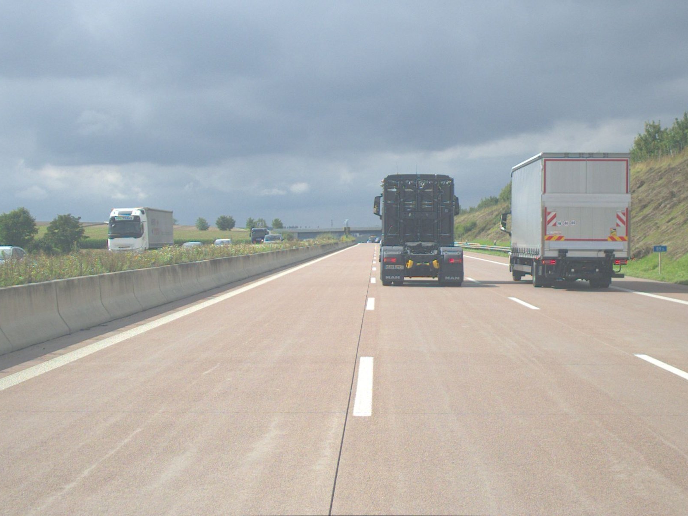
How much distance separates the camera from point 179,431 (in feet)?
37.6

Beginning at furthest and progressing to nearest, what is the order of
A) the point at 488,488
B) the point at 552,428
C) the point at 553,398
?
the point at 553,398, the point at 552,428, the point at 488,488

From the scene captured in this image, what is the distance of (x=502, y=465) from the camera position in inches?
384

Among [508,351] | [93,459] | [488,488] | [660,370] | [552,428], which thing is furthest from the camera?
[508,351]

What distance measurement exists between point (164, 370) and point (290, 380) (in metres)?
1.74

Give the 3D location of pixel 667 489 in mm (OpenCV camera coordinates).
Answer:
(1959, 1396, 8921)

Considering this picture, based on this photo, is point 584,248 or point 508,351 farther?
point 584,248

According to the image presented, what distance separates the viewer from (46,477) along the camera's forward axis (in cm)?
928

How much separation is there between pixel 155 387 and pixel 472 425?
407 centimetres

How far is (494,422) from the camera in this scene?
12.1m

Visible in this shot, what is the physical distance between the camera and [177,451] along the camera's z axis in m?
10.5

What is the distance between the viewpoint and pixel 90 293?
2402cm

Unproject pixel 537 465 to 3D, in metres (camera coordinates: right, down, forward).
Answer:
(1.31, 1.39, 9.93)

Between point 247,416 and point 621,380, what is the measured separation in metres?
4.85

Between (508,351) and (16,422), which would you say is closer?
(16,422)

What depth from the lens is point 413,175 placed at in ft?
157

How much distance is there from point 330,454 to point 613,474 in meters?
1.96

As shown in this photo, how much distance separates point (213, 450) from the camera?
34.3 feet

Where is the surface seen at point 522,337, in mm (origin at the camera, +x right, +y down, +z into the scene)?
(2671, 1175, 21995)

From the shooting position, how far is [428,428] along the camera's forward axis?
460 inches

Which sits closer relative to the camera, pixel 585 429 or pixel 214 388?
pixel 585 429

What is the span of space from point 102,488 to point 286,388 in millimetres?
5794

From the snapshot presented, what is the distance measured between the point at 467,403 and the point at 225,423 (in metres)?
2.55
